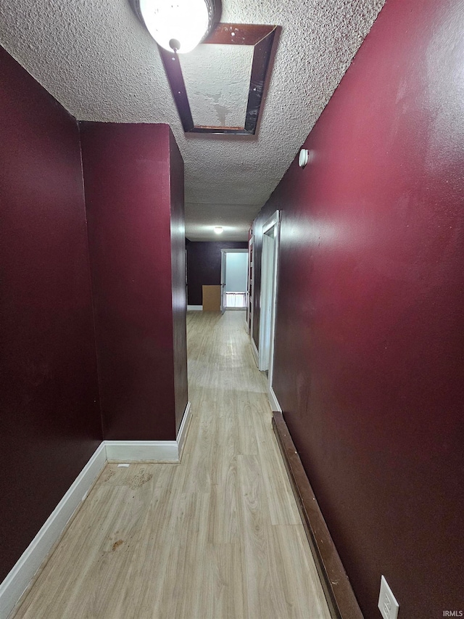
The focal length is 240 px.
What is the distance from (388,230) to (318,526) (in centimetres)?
140

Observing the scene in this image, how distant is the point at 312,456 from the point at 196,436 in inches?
42.2

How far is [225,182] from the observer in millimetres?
2455

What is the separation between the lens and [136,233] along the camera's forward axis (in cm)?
155

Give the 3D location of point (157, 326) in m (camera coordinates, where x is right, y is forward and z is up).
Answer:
(-0.52, 1.66, -0.12)

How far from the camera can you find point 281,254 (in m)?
2.26

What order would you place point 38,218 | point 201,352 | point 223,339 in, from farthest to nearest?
point 223,339 > point 201,352 > point 38,218

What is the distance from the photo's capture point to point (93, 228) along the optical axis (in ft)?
5.05

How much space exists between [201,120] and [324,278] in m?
1.18

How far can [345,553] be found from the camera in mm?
1012

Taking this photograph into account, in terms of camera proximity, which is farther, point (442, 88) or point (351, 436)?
point (351, 436)

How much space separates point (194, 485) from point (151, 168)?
6.82 feet

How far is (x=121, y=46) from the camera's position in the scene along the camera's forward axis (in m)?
0.93

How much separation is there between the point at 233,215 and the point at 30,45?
3354 millimetres

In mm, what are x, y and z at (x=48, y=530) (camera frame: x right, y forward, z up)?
(-908, 1179, -1093)

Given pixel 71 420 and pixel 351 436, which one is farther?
pixel 71 420

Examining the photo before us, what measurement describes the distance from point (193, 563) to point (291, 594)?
1.53ft

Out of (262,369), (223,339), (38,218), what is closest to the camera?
(38,218)

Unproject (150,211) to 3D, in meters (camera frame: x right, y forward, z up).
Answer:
(-0.52, 1.53, 0.63)

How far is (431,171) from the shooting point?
606 millimetres

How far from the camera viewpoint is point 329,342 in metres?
1.18

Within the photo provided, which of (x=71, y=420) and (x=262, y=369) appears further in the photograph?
(x=262, y=369)

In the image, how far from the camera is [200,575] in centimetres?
111
